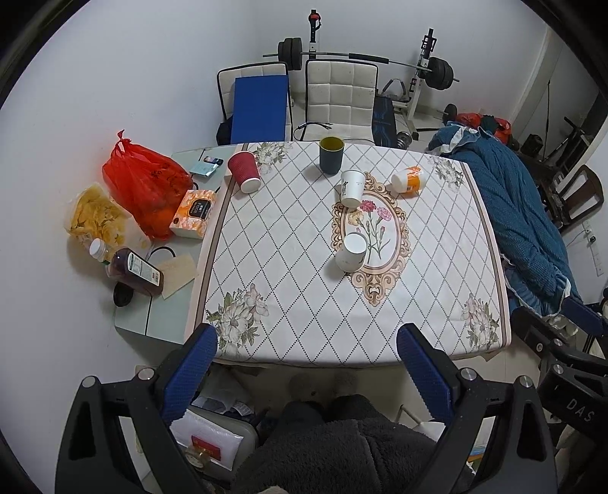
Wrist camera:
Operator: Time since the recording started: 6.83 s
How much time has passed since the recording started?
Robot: 6.83 s
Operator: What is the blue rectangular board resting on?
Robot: It is resting on a white padded chair.
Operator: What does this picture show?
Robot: It shows a room from above, with several cups on a table covered by a patterned cloth, two black gripper arms with blue pads in front, and a barbell and chairs at the back.
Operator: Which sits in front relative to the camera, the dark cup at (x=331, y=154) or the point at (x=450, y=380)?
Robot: point at (x=450, y=380)
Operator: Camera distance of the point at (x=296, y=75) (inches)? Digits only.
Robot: 68.2
